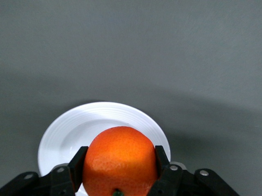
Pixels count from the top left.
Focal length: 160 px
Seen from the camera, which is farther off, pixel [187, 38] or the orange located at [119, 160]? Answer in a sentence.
Out of pixel [187, 38] and the orange located at [119, 160], the one further from the camera is pixel [187, 38].
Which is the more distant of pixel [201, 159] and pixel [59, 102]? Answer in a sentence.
Ranking pixel [201, 159] and pixel [59, 102] by depth, the farther comes out as pixel [201, 159].
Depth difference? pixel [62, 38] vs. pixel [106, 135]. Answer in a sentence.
With pixel [106, 135] set to zero depth, pixel [62, 38] sits at 0.096 metres.
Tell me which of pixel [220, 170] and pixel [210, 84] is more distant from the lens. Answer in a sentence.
Of the pair pixel [220, 170] and pixel [210, 84], the one farther out is pixel [220, 170].
